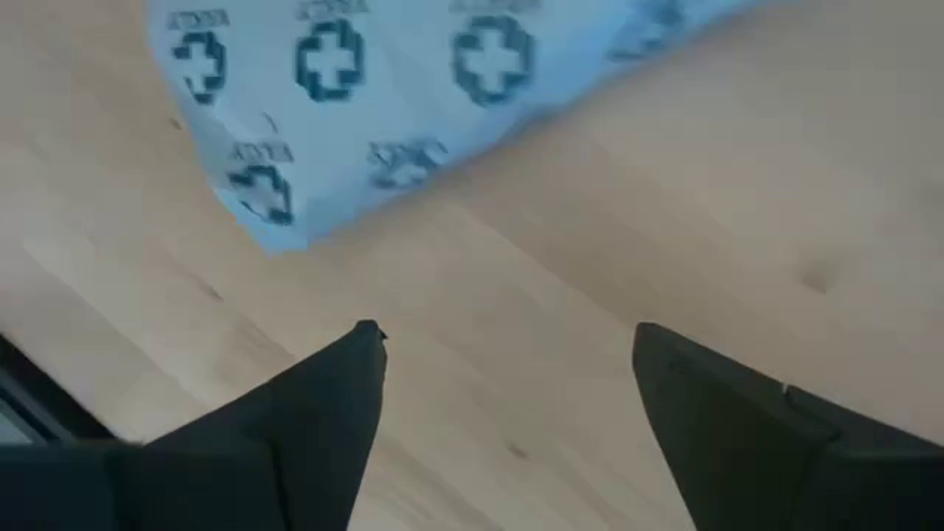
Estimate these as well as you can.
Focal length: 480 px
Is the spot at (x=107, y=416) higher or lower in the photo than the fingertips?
lower
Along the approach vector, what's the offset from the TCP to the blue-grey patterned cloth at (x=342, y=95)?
5.3 cm
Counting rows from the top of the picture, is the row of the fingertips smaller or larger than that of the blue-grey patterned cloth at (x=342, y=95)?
larger
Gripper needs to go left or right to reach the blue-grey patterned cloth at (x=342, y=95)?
left
